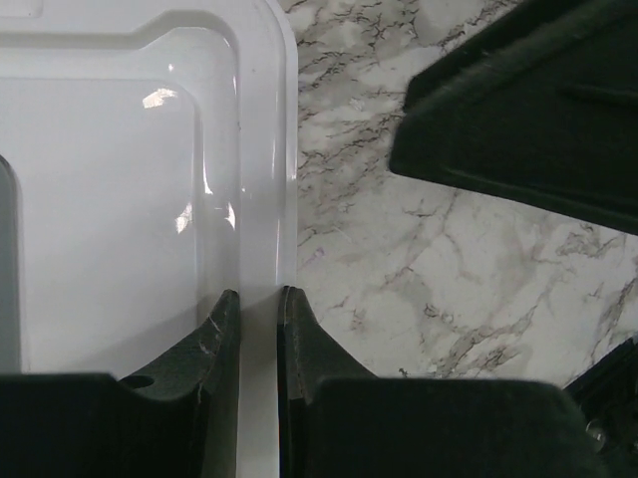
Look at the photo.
what is distance of the point at <16, 308> to the camera
Give it in m.
Answer:
0.132
From the camera, how far is the point at <287, 339> in m?
Answer:
0.097
If you stretched a string from the point at <606, 295> straight to the point at <439, 150>, how long would it be in m?
Answer:
0.407
